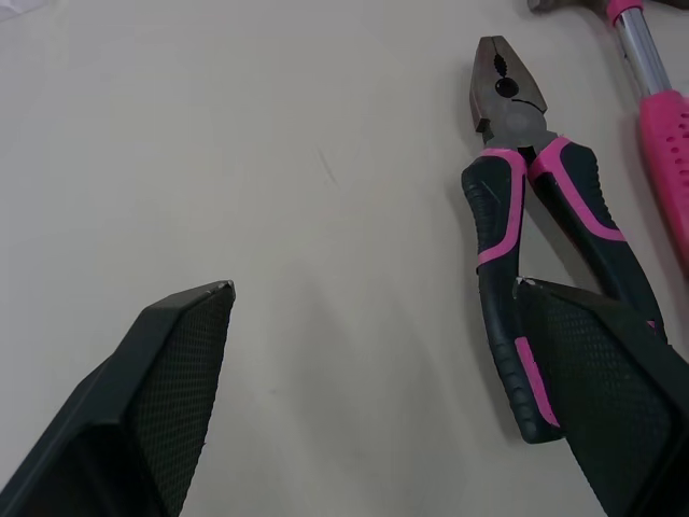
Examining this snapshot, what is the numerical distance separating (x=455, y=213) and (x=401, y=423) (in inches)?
3.32

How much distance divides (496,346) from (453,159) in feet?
0.273

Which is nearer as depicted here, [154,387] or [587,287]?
[154,387]

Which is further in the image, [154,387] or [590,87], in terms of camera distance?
[590,87]

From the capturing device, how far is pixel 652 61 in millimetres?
169

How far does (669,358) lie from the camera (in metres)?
0.061

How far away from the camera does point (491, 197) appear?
0.483 ft

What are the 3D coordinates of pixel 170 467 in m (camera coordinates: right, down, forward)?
(-0.027, 0.034, 0.068)

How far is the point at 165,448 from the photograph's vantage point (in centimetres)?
6.6

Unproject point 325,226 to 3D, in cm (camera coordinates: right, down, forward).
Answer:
(-0.5, -1.3, 17.2)

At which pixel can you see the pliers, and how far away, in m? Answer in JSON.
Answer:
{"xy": [501, 207], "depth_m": 0.145}

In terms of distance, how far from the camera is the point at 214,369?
9.1 cm

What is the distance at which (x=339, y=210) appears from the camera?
6.83 inches

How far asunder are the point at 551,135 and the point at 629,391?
0.117 meters

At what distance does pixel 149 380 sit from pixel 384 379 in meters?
0.106

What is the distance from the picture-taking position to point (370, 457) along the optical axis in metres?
0.146

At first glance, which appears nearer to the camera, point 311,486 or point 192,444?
point 192,444

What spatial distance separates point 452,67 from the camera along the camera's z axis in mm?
190
